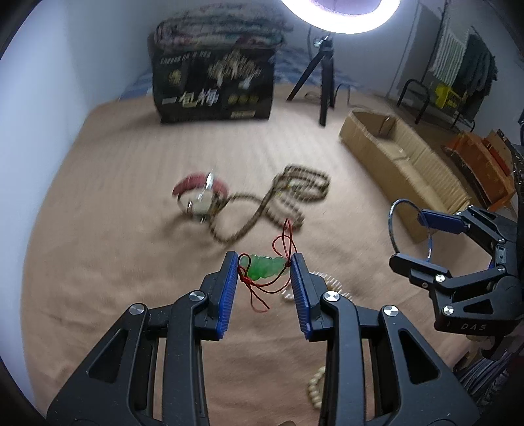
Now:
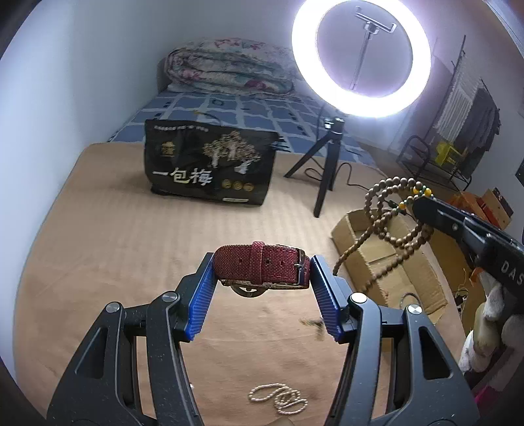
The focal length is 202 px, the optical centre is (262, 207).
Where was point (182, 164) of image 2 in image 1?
[189, 89]
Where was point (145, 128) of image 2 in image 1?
[152, 64]
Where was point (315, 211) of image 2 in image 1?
[321, 121]
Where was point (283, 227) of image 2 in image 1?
[293, 132]
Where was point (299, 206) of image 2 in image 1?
[304, 118]
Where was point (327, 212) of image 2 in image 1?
[332, 122]
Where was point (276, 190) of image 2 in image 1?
[280, 108]
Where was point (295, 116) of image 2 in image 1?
[289, 62]
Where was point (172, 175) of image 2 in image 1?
[180, 101]
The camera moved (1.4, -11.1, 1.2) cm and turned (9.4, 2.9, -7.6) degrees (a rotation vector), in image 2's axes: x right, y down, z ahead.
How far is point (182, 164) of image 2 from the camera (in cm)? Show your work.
Same point in image 1: (189, 89)
Lens distortion: too large to triangulate
Estimated depth ≈ 33.1 cm
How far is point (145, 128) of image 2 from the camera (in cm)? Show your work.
Same point in image 1: (152, 64)
Lens distortion: too large to triangulate
Estimated depth ≈ 28.4 cm
